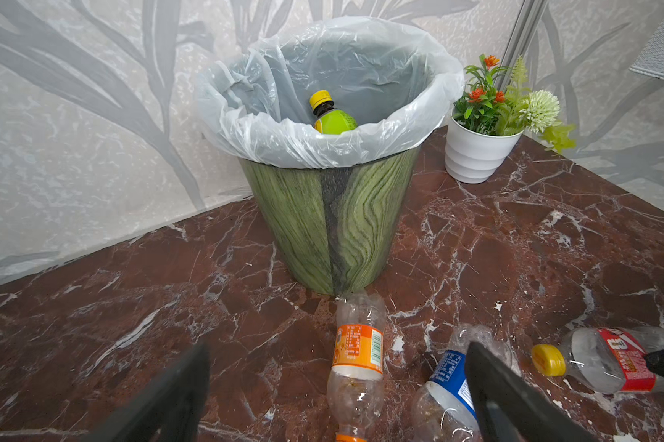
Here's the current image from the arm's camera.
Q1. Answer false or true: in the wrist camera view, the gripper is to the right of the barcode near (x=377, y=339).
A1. False.

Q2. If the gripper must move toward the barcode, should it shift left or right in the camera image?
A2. Right.

